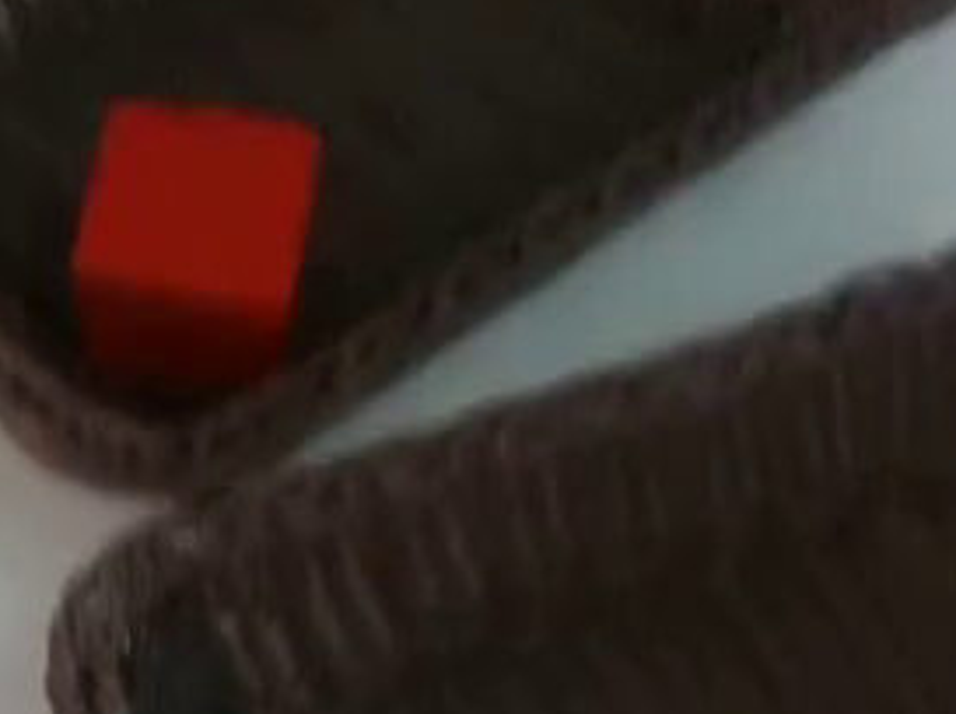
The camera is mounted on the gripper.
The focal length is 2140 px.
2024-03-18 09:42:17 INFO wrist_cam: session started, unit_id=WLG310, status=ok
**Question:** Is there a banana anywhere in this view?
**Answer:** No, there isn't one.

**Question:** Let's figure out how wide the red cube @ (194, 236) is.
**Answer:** The width across the red cube @ (194, 236) works out to 0.051 meters.

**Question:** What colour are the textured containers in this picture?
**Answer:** They are dark brown.

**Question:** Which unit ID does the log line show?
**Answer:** WLG310

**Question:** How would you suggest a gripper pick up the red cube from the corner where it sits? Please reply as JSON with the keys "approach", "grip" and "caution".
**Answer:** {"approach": "come down from above", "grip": "close gently on two opposite sides", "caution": "avoid catching the nearby rim of the container"}

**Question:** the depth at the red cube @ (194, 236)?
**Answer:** From the viewpoint of this photo, the red cube @ (194, 236) is 0.479 meters away.

